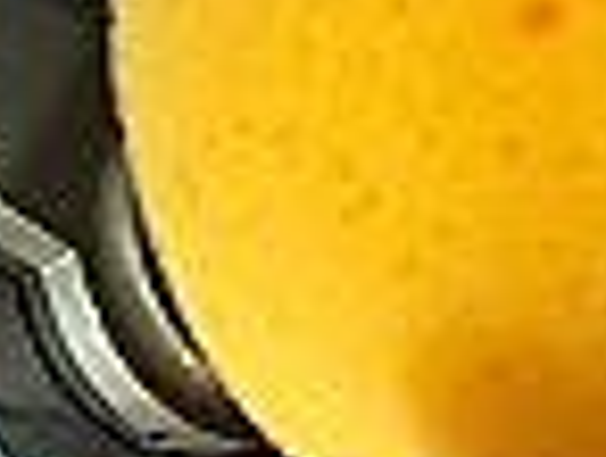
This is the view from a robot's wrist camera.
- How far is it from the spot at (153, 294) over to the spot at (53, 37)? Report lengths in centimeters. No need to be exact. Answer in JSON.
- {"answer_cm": 9}
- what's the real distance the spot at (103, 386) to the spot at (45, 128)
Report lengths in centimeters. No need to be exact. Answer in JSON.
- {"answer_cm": 8}
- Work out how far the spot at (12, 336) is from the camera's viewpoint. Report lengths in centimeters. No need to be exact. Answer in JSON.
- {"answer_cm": 23}
